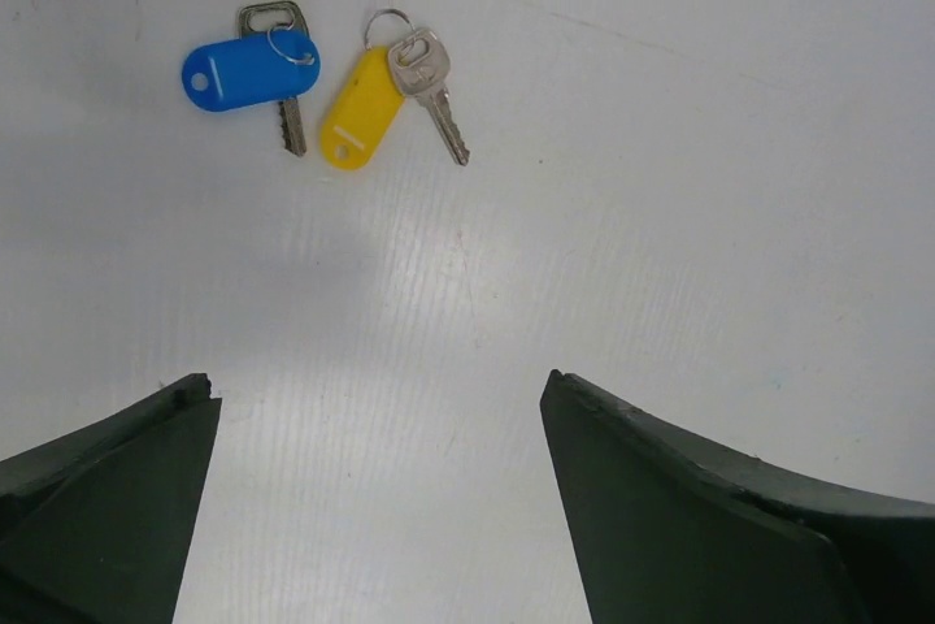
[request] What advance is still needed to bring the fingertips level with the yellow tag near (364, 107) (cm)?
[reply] About 12.4 centimeters.
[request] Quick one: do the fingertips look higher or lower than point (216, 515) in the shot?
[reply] Higher.
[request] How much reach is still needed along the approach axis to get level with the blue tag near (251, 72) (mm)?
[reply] About 114 millimeters.
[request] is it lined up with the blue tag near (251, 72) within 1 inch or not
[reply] No.
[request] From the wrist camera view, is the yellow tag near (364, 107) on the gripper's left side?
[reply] Yes.
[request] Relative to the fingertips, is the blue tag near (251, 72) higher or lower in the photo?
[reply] Higher.
